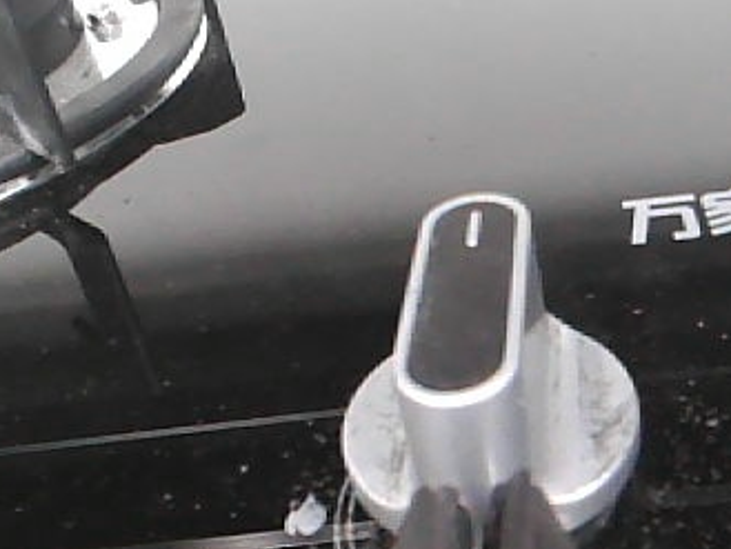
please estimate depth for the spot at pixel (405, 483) 13.1 cm.
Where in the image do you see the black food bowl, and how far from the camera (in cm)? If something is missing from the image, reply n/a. n/a
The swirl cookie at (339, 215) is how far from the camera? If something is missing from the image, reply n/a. n/a
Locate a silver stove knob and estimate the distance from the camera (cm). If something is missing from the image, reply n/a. (483, 367), 11.1 cm
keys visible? No.
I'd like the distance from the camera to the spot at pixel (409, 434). 11.3 cm.
